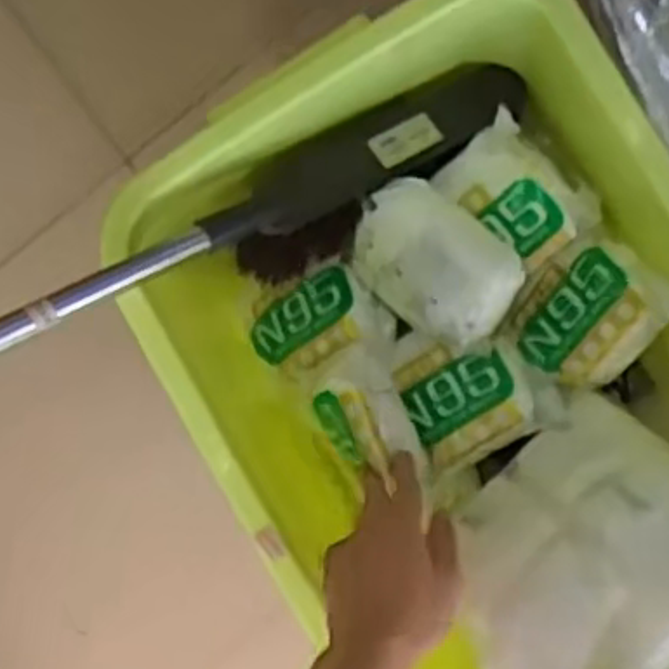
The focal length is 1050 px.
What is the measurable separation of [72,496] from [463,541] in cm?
88.2

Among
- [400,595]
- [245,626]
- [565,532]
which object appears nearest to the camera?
[400,595]

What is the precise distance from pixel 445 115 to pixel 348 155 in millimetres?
84

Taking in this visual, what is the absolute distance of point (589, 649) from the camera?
68.8 cm

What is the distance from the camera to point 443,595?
0.659m

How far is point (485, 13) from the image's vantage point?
732 mm

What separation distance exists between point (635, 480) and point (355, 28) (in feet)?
1.208

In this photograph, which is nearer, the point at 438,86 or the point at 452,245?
the point at 452,245

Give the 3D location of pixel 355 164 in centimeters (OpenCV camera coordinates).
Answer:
(1.6, -13.4, 82.9)

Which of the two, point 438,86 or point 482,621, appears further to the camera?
point 438,86

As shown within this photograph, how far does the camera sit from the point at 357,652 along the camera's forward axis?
1.980ft

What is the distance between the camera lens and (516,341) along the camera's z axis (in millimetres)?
856

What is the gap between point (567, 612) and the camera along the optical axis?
0.697 metres

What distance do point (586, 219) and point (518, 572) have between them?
0.943 ft

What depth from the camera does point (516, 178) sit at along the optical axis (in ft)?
2.724

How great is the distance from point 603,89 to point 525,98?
155 mm

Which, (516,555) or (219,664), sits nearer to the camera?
(516,555)

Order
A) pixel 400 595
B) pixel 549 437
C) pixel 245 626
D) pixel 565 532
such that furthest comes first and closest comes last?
1. pixel 245 626
2. pixel 549 437
3. pixel 565 532
4. pixel 400 595

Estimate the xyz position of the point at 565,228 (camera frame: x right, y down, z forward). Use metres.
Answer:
(0.179, -0.082, 0.819)

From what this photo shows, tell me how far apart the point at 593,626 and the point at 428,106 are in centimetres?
42.4

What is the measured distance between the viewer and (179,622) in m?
1.498

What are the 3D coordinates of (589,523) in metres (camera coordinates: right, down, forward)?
(0.172, 0.128, 0.709)

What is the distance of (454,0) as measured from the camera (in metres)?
0.729
